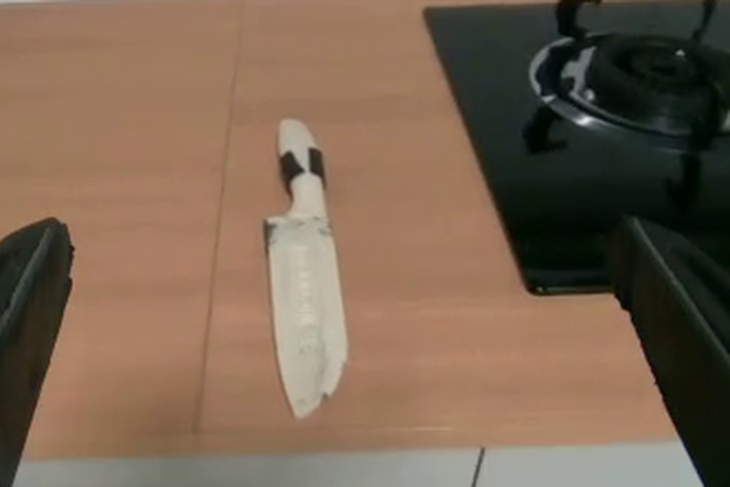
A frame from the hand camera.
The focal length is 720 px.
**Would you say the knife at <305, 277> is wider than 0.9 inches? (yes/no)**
Yes.

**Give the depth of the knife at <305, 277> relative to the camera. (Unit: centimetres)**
40.9 centimetres.

